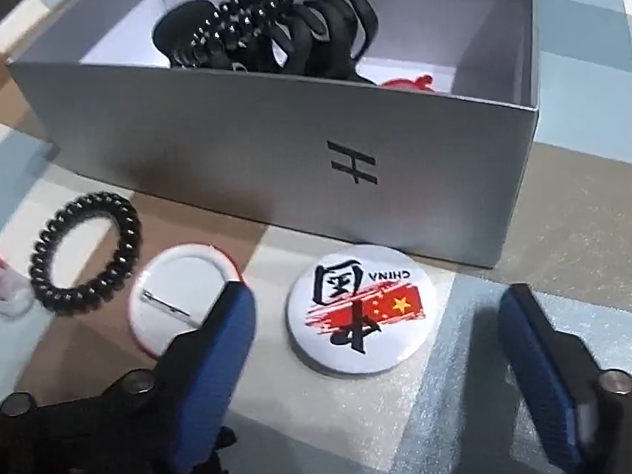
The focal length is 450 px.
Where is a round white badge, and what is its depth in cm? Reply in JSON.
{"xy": [360, 309], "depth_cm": 12.3}
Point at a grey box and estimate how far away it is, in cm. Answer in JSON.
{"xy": [422, 173], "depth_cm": 10.9}
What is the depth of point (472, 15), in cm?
17.3
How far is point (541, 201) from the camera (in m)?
0.150
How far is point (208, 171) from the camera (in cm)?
13.6
